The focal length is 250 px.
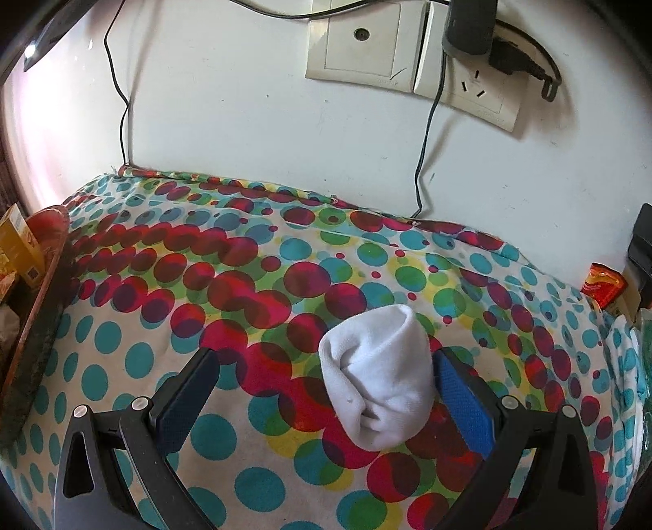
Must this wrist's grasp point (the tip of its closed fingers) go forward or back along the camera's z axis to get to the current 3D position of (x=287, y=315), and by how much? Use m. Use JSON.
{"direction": "forward", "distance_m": 0.022}

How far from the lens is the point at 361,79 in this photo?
145 mm

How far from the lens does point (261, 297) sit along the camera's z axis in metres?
0.16

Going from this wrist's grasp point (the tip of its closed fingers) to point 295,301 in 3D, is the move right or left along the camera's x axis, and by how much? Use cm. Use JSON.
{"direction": "left", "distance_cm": 2.0}

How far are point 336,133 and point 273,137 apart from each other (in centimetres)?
6.2

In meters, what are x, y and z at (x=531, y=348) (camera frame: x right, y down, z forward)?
(0.163, 0.056, 0.141)

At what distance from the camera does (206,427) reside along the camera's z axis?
3.96 inches

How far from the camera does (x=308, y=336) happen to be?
143 millimetres

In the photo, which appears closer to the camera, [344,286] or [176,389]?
[176,389]

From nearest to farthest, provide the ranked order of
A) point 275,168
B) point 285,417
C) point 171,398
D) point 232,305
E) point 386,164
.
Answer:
1. point 171,398
2. point 285,417
3. point 232,305
4. point 386,164
5. point 275,168

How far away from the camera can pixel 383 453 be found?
101 mm

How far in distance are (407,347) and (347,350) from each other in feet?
0.08

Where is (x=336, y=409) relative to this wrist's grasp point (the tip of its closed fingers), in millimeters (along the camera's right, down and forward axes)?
(3, 17, -39)

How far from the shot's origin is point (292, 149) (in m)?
0.21

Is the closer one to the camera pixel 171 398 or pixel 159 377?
pixel 171 398

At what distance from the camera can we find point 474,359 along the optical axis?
13.7 centimetres

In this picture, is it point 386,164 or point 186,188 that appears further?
point 186,188

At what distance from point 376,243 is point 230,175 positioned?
178mm

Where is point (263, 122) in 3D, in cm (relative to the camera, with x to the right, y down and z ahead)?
(-5.7, -14.3, 19.6)

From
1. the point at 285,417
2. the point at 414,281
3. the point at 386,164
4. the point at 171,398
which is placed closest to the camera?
the point at 171,398

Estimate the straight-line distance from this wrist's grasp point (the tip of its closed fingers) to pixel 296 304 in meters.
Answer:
0.04

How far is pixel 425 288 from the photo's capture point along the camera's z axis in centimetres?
17.4

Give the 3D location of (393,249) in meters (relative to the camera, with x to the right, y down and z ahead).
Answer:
(0.056, -0.022, 0.199)

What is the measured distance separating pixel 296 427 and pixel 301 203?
19.0cm

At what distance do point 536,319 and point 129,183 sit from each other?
1.628 ft

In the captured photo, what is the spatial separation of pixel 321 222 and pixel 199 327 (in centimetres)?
13.1

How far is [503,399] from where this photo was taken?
2.41 inches
